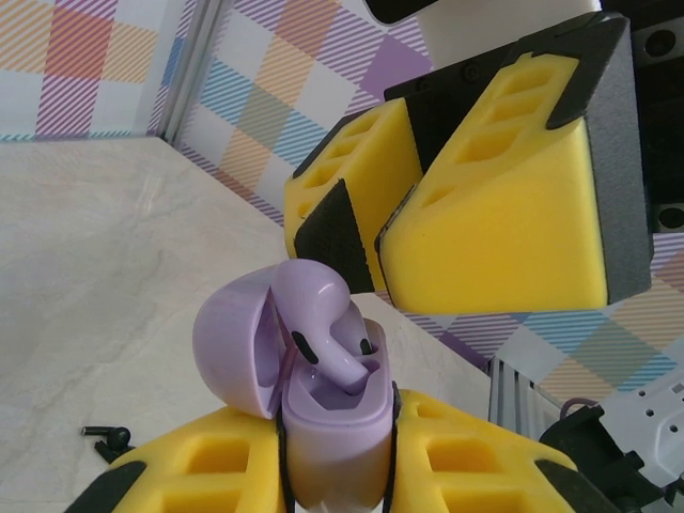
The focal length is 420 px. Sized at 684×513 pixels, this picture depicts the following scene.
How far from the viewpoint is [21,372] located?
1.029 feet

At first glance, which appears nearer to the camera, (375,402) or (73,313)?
(375,402)

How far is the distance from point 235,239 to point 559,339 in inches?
21.21

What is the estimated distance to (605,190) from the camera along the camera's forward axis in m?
0.071

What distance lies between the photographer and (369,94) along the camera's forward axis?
685 millimetres

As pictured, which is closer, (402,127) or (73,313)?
(402,127)

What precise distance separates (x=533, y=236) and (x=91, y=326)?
15.88 inches

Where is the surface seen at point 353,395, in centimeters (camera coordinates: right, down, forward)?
(0.3, 2.5, 7.7)

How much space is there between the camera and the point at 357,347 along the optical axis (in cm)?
8.2

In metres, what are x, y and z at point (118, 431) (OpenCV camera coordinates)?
(-0.159, 0.126, 0.304)

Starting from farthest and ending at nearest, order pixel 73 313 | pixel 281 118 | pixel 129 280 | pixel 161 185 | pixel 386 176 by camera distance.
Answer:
1. pixel 281 118
2. pixel 161 185
3. pixel 129 280
4. pixel 73 313
5. pixel 386 176

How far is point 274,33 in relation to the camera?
2.339 ft

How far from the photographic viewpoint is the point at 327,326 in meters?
0.076

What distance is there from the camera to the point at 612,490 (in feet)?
1.117

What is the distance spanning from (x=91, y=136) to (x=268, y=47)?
331 mm

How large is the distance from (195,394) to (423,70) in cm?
55.9

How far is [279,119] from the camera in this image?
753mm

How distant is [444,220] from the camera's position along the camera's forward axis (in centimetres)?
6.9

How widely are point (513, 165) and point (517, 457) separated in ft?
0.147

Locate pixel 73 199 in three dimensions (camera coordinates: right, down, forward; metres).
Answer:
(-0.319, -0.071, 0.505)

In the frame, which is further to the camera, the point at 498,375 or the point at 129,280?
the point at 498,375

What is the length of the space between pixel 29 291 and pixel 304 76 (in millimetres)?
531

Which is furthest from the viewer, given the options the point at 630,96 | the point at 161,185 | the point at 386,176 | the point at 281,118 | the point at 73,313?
the point at 281,118
